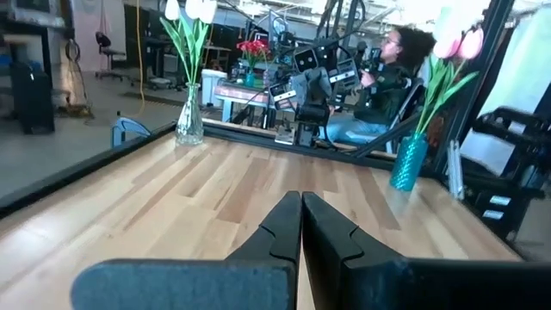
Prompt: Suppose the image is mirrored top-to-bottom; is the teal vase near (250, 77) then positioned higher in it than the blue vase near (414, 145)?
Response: No

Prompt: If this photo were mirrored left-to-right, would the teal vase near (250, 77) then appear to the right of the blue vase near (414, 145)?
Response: Yes

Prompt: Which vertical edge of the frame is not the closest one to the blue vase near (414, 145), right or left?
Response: Left

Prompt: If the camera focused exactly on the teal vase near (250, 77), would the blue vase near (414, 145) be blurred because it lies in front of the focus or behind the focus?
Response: In front of the focus

